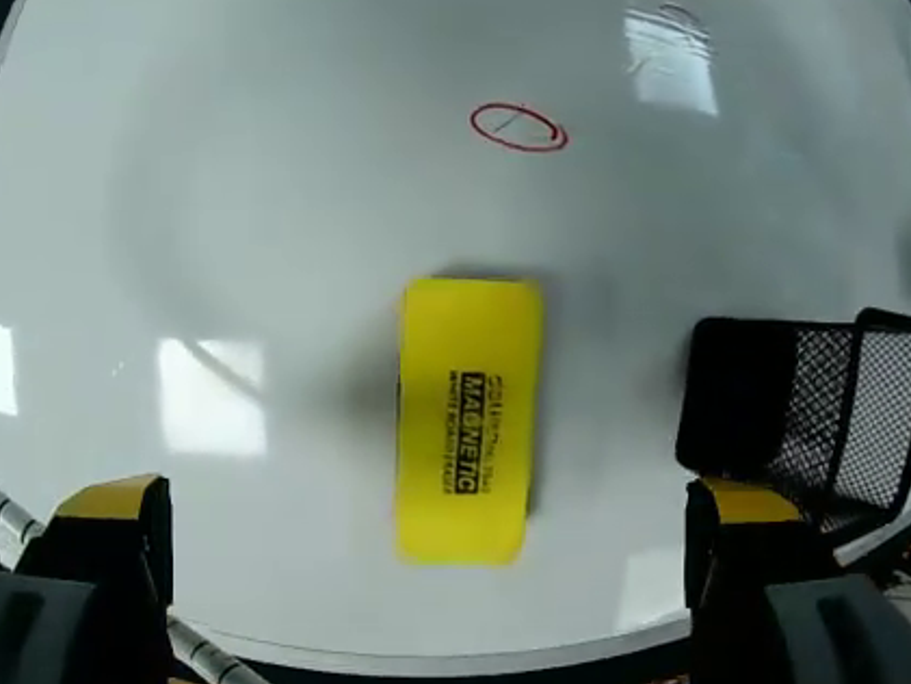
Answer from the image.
The breadth of the yellow eraser is about 5 cm.
The z-distance from the camera to the yellow eraser is 16 cm.
